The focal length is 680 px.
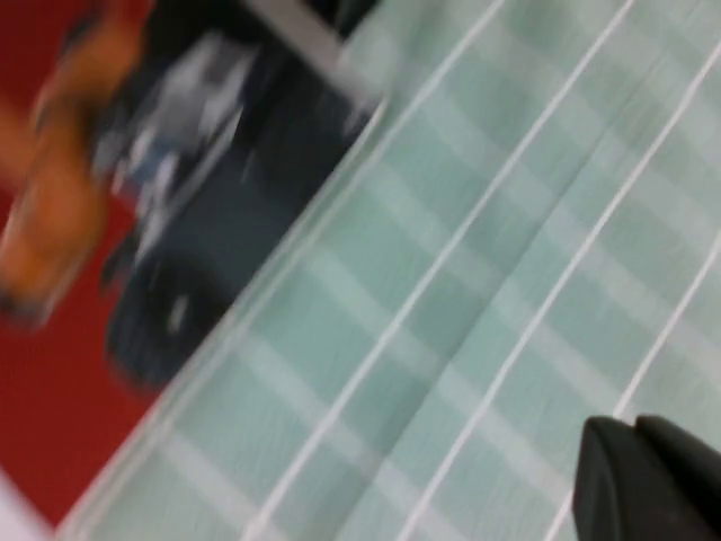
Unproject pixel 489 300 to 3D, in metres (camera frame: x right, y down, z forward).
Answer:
(0.060, 0.010, 0.297)

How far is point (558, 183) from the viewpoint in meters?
0.318

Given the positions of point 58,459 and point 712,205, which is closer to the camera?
point 58,459

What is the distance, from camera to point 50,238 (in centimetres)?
23.7

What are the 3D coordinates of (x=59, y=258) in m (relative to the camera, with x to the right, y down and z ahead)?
(-0.100, -0.007, 0.236)

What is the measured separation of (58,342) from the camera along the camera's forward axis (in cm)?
23.0

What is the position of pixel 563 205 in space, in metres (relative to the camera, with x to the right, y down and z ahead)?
(0.098, -0.034, 0.316)

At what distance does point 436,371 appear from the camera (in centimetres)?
27.8

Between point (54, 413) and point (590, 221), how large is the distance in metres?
0.240

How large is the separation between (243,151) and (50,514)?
0.461 ft

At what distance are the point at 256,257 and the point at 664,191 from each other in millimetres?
206

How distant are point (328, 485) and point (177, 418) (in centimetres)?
6.4

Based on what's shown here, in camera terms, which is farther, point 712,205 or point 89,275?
point 712,205

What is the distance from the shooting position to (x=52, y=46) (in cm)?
24.9

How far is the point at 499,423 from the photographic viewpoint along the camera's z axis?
0.287 metres

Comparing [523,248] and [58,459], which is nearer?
[58,459]

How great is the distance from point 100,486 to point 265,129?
139 millimetres

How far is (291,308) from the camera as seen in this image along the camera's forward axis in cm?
26.4

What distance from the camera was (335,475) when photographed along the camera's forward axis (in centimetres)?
26.4

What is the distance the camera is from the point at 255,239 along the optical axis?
251 mm

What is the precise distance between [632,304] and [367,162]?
5.62 inches
